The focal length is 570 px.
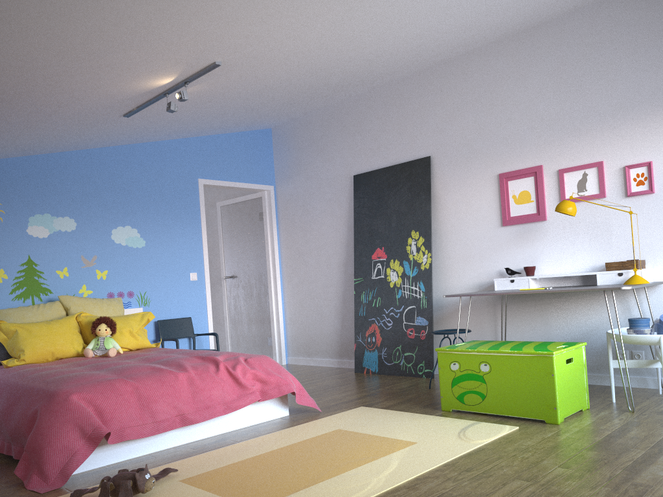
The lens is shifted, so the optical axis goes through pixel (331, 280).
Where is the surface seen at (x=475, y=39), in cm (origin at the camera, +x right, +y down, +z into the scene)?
(114, -190, 452)

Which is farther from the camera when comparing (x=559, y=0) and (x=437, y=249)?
(x=437, y=249)

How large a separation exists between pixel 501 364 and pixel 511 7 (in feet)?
7.60

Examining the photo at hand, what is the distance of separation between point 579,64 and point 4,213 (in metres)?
4.73

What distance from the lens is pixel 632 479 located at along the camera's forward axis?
7.71ft

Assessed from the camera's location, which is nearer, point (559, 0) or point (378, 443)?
point (378, 443)

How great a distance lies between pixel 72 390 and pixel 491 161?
12.0ft

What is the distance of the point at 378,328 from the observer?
557 cm

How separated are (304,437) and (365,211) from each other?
2937mm

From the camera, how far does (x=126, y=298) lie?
17.9ft

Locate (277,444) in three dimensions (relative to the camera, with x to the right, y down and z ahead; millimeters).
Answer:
(-307, 934, 3259)

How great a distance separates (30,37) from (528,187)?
11.9 ft

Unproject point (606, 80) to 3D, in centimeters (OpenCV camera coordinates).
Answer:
(201, -146, 418)

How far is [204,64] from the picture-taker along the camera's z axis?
337 centimetres

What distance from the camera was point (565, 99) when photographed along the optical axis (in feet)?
14.4

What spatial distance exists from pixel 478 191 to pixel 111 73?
3.10m

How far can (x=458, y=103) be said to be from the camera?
5057 millimetres

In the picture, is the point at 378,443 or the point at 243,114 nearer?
the point at 378,443

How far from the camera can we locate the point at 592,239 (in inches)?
169

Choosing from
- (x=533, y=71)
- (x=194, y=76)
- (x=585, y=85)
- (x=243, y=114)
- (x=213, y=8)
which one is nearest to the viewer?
(x=213, y=8)

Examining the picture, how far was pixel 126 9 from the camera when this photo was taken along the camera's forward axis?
7.53 feet

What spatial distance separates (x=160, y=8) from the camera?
2.37 metres

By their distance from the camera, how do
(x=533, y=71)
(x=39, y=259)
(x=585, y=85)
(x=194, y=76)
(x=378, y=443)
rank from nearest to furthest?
(x=378, y=443) < (x=194, y=76) < (x=585, y=85) < (x=533, y=71) < (x=39, y=259)
